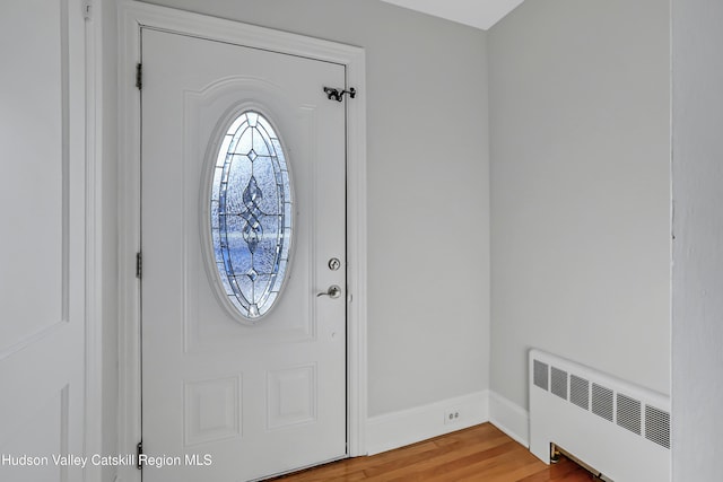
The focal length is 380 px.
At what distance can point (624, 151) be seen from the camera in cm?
163

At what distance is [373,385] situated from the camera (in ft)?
6.76

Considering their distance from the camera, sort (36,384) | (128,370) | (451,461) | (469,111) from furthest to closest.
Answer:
(469,111) > (451,461) > (128,370) > (36,384)

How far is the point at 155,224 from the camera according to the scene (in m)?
1.65

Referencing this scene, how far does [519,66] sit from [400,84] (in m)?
0.69

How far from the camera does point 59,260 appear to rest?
103cm

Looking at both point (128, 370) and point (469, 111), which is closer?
point (128, 370)

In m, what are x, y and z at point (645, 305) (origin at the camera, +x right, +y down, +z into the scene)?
(1.17, 0.27, 1.56)

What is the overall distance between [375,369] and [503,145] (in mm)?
1513

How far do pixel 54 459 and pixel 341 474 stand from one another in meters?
1.26

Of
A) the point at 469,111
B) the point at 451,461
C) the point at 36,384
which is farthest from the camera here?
the point at 469,111

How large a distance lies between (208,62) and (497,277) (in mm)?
1953

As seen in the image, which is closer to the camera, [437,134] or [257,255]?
[257,255]

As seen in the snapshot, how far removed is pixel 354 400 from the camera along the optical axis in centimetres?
199

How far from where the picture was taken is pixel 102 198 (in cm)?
134

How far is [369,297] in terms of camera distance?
2062 mm

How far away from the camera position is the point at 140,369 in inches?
63.9

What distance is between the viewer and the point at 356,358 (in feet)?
6.57

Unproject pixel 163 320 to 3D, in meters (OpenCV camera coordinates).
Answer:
(-0.87, 0.35, 1.66)

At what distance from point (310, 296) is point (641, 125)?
1.65m

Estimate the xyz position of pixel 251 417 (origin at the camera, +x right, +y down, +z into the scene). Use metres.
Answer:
(-0.53, 0.84, 1.80)

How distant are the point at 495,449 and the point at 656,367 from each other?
0.95 m
